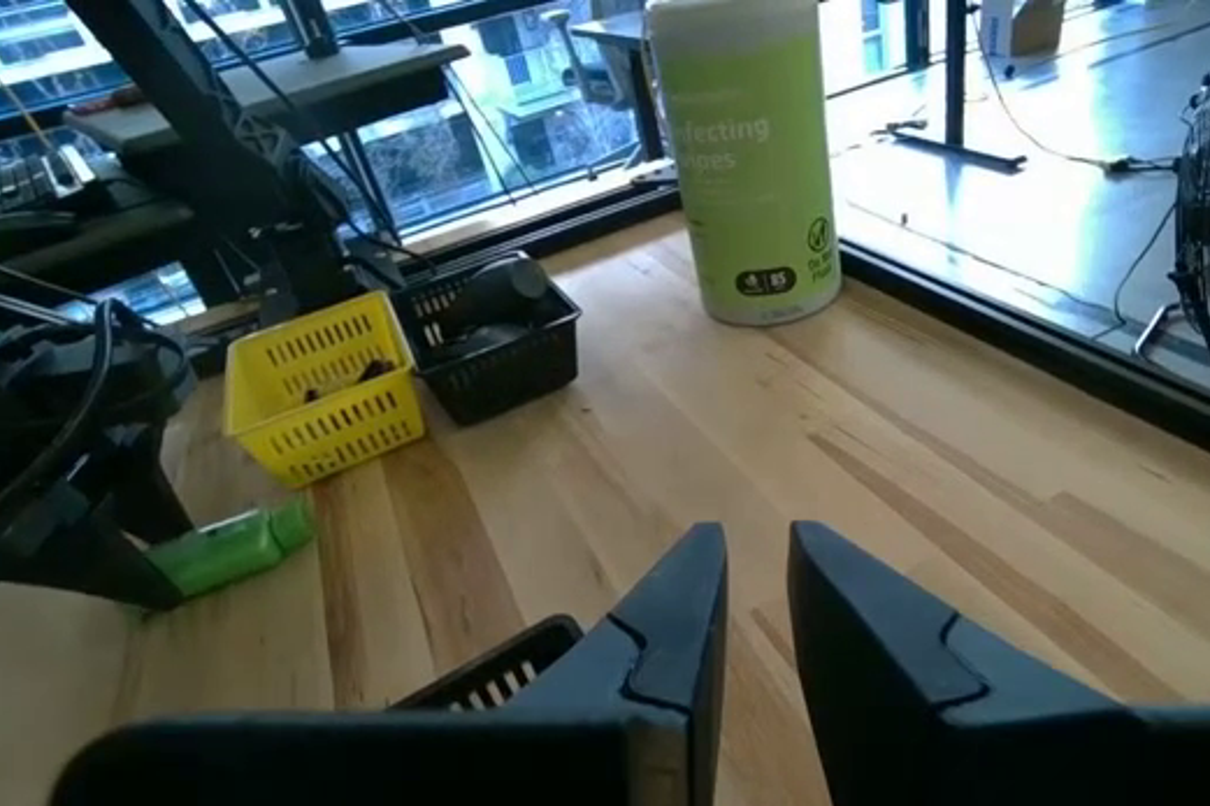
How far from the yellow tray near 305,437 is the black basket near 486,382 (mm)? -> 112 millimeters
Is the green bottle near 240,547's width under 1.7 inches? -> yes
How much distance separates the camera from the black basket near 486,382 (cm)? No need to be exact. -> 48 centimeters
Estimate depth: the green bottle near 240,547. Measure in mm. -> 406 millimeters
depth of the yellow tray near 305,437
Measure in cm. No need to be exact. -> 45 centimeters
